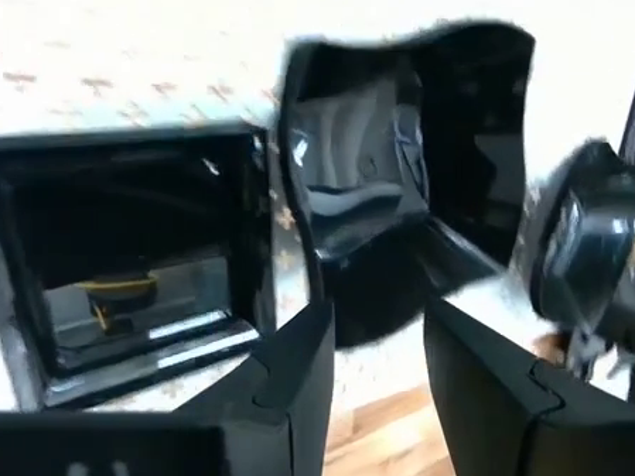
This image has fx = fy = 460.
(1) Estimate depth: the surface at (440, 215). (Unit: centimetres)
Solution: 19.8 centimetres
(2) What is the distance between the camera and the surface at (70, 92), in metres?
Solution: 0.129 metres
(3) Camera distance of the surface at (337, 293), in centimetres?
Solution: 16.2 centimetres
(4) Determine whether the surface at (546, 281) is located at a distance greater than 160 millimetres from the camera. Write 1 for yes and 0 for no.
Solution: 1
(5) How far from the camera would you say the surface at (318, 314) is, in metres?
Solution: 0.095 metres
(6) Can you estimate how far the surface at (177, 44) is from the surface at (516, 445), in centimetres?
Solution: 13.5 centimetres
